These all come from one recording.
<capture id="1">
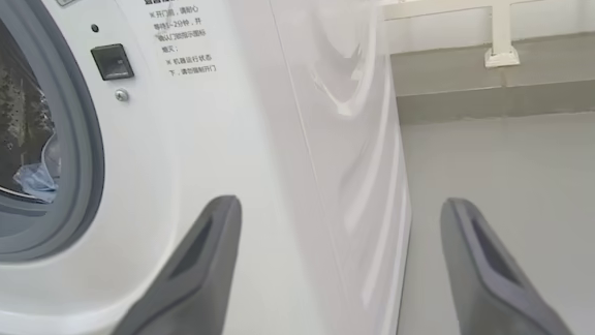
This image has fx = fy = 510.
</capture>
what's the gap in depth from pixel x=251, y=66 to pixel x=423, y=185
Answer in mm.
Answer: About 626mm
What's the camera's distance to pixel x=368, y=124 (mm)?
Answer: About 531mm
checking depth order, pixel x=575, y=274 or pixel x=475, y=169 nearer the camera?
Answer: Pixel x=575, y=274
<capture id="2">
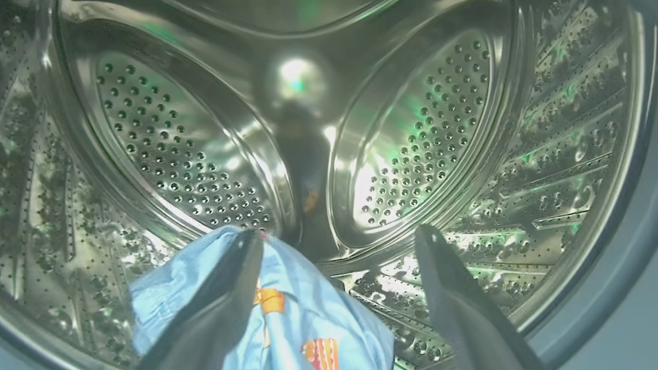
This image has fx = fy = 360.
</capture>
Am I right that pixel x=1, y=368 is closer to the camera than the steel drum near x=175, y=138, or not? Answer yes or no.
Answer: Yes
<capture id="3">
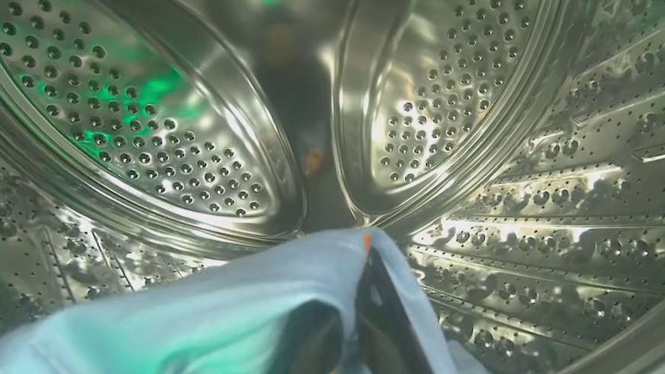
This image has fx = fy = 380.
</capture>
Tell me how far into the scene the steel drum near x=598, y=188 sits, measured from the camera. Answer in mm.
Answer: About 261mm
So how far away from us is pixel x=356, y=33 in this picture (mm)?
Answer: About 320mm
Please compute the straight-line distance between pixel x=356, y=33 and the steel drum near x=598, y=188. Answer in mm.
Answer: About 224mm
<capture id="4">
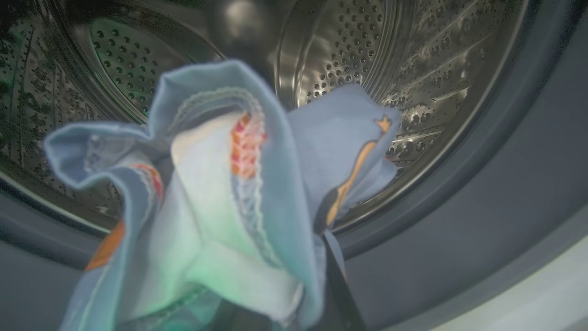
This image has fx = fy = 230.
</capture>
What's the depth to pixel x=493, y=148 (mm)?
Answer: About 146mm
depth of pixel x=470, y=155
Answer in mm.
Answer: About 162mm
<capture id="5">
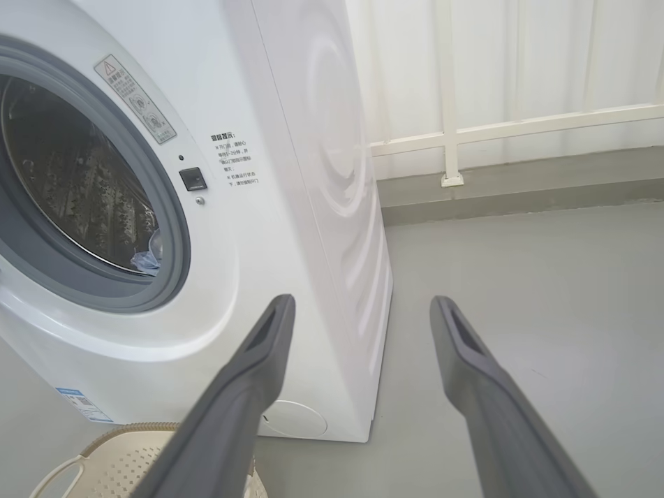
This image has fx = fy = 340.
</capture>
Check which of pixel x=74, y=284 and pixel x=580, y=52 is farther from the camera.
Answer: Pixel x=580, y=52
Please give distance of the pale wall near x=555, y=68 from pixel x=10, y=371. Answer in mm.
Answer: About 1686mm
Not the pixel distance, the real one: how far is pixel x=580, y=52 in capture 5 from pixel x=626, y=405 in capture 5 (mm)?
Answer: About 925mm
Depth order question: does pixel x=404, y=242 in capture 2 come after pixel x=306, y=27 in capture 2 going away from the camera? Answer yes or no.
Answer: Yes
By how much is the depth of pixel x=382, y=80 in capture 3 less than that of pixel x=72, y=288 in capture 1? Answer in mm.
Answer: 106mm
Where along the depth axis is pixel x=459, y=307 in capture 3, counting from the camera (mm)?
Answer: About 301mm
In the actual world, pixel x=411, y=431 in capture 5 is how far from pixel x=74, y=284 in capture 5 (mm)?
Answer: About 543mm
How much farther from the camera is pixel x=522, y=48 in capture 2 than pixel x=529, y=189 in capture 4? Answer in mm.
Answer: 270mm
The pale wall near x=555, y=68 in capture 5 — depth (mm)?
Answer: About 958mm
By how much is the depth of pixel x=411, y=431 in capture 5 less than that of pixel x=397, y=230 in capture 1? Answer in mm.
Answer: 156mm
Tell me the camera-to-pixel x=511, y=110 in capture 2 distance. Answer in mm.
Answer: About 420mm
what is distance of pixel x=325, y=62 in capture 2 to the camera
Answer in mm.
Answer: About 400mm
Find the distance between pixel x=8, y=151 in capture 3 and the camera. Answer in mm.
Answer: About 300mm
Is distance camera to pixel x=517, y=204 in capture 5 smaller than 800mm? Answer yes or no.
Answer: No
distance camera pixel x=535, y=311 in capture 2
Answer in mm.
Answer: About 196mm
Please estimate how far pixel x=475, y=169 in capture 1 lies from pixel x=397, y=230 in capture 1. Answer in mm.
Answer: About 298mm
